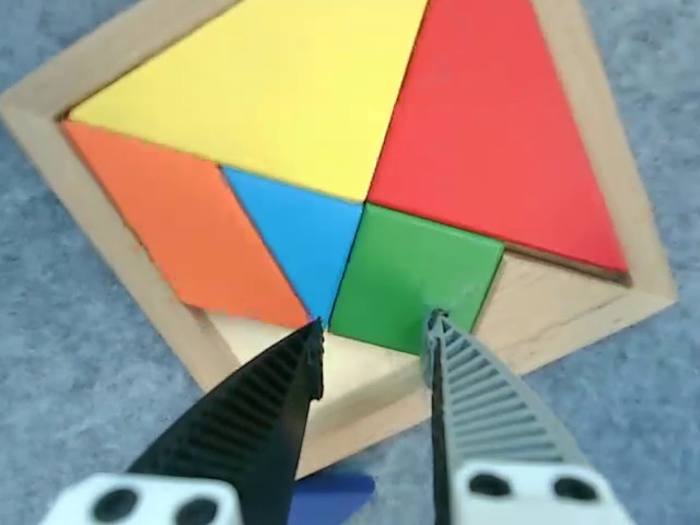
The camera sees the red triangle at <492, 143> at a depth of 11.1 cm.
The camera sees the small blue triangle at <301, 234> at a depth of 11.9 cm.
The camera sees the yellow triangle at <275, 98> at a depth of 10.8 cm.
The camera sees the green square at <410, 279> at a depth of 12.2 cm.
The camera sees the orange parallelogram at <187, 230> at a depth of 11.8 cm.
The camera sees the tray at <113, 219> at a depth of 11.8 cm.
